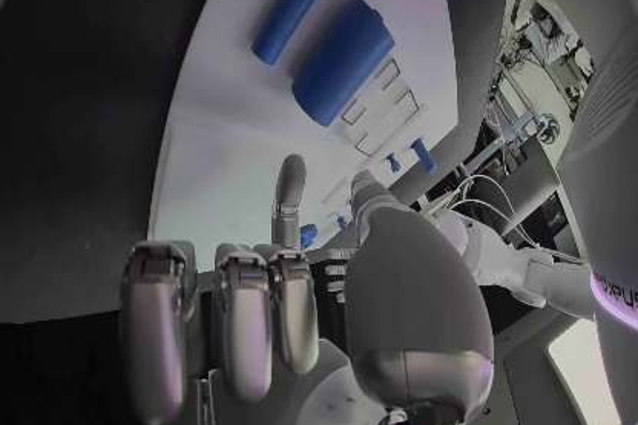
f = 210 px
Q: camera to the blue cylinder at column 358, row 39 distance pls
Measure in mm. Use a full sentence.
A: The z-distance from the camera to the blue cylinder at column 358, row 39 is 89 millimetres.
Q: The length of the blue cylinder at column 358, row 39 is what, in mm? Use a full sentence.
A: In the real world, the longest dimension of the blue cylinder at column 358, row 39 is about 60 millimetres.
